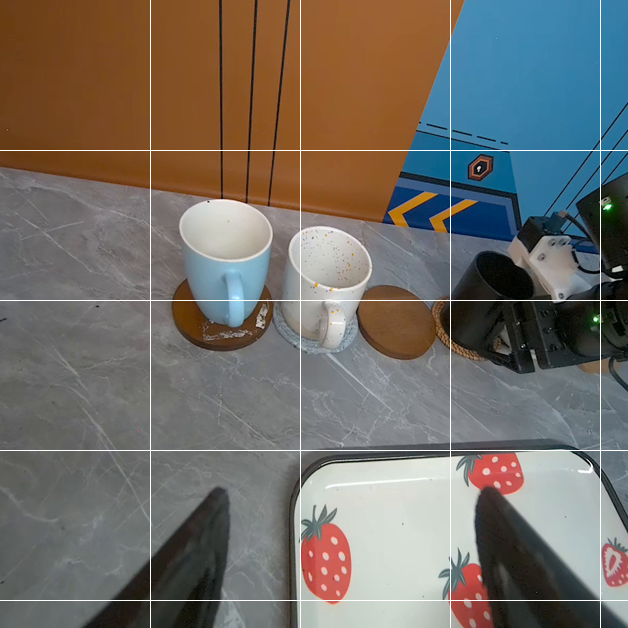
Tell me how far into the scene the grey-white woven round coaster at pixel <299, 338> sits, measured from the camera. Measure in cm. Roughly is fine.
~41 cm.
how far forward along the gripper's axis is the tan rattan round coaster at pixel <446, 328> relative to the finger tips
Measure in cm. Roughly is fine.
~36 cm.
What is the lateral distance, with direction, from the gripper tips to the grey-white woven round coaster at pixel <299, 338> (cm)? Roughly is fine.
6 cm to the left.
